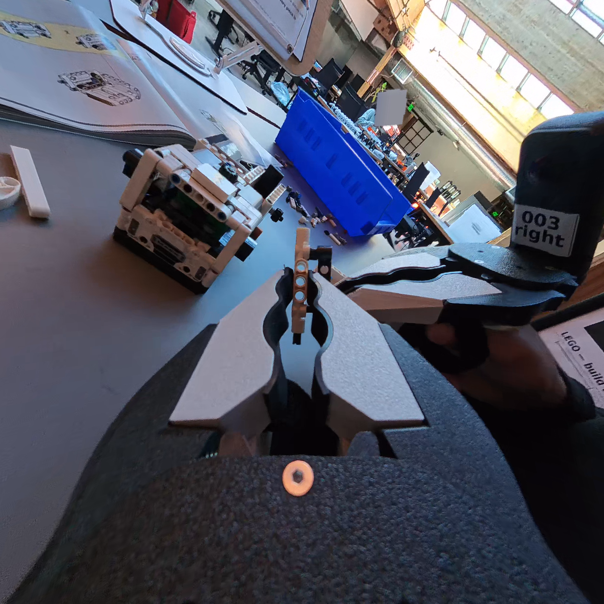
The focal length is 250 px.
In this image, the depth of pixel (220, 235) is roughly 18.1 cm.
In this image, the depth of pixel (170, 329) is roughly 16.0 cm.
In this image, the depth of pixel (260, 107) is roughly 62.4 cm.
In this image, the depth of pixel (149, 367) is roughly 14.0 cm.
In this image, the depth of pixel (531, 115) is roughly 483.5 cm.
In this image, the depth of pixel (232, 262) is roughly 23.5 cm.
